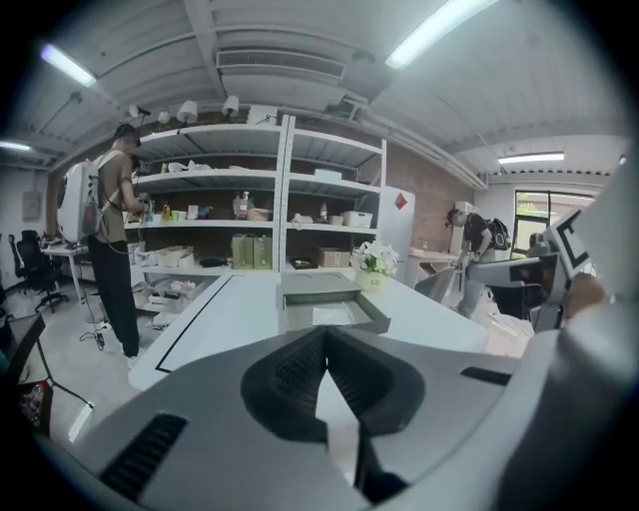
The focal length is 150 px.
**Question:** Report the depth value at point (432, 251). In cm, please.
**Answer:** Depth: 275.6 cm.

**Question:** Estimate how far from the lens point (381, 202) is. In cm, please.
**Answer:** Roughly 142.6 cm.

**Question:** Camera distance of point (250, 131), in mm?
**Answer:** The camera is 1025 mm from point (250, 131).

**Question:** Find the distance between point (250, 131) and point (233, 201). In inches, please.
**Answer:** Around 32.9 in, point to point.

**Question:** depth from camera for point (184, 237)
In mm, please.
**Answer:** It's 1507 mm away.

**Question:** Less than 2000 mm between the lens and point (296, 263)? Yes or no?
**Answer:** yes

